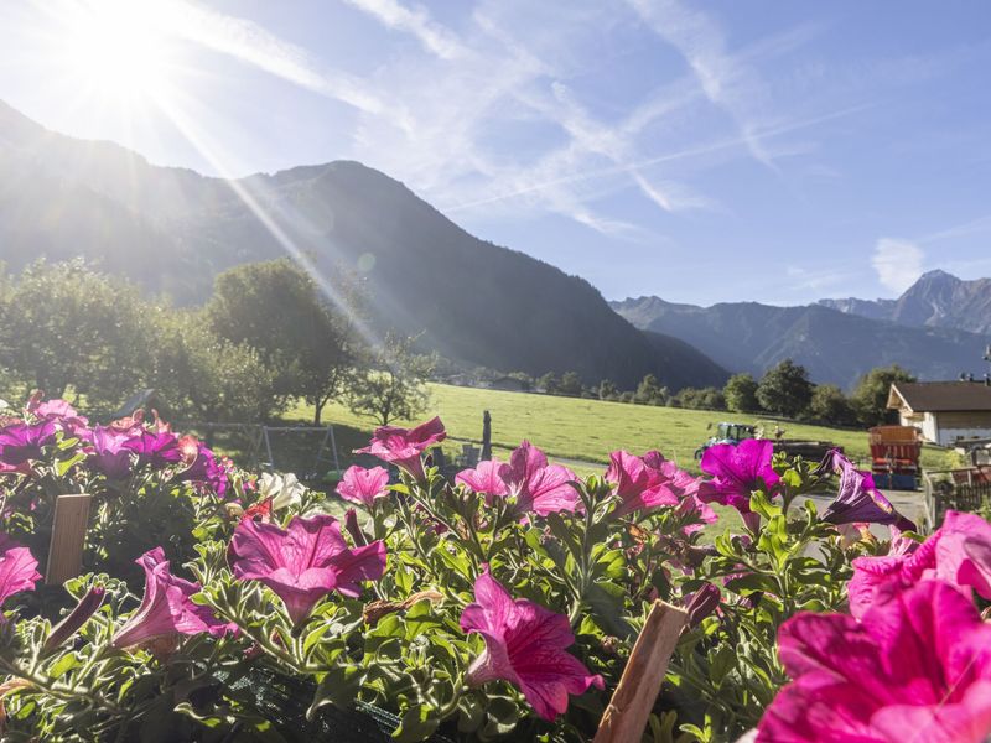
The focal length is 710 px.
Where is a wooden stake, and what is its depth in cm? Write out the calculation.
Position in the image: (67, 538)
Endpoints: (58, 583), (78, 493)
Apparent span = √((78 − 58)² + (583 − 493)²) = 92 px
Real span ≈ 8.0 cm
Depth = focal length × real span / apparent span = 710 × 8.0 / 92 = 61.7 cm
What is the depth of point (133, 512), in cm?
65.5
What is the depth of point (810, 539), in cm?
57.5
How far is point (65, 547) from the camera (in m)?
0.613
